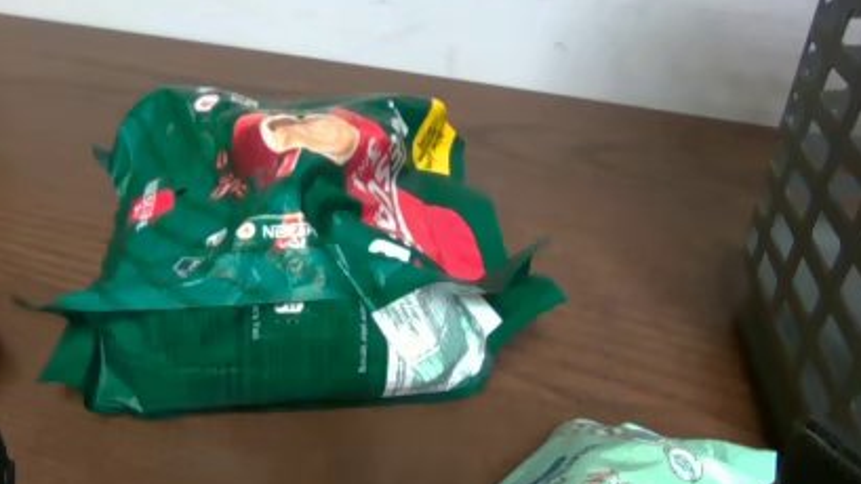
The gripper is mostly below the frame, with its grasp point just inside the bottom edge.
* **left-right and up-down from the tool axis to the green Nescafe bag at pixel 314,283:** 0.010 m to the left; 0.072 m down.
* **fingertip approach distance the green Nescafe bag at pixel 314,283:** 0.166 m.
